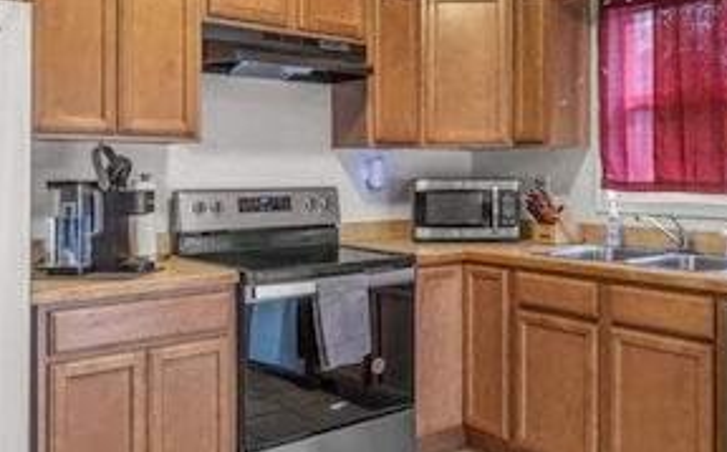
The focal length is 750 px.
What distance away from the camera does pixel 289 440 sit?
2.97m

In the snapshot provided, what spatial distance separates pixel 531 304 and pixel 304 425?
1.04m

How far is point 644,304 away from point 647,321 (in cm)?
6

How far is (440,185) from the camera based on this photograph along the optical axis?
3747 mm

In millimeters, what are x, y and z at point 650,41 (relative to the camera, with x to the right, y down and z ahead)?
(1386, -891, 3426)

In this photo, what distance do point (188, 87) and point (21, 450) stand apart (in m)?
1.40

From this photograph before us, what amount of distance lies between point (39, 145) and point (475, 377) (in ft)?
6.73

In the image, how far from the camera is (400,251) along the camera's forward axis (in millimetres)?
3397

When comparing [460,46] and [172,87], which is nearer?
[172,87]

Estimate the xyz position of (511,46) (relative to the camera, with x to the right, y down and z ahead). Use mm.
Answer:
(759, -916, 3705)

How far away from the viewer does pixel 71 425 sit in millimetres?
2570

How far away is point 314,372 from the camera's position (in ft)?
10.0

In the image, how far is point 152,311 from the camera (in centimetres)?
269

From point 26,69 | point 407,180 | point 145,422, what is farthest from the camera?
point 407,180

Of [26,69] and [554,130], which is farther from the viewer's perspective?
[554,130]

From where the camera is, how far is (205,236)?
11.1 feet

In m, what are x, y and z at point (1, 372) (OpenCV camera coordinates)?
(-0.95, 0.38, 2.20)

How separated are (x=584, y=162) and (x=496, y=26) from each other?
2.74 feet

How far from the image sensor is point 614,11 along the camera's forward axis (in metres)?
3.55

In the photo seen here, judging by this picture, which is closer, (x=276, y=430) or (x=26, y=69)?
(x=26, y=69)

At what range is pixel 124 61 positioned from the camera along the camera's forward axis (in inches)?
113

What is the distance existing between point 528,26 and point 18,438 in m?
2.74

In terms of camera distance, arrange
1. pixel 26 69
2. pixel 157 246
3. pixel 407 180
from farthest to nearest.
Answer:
pixel 407 180 > pixel 157 246 > pixel 26 69
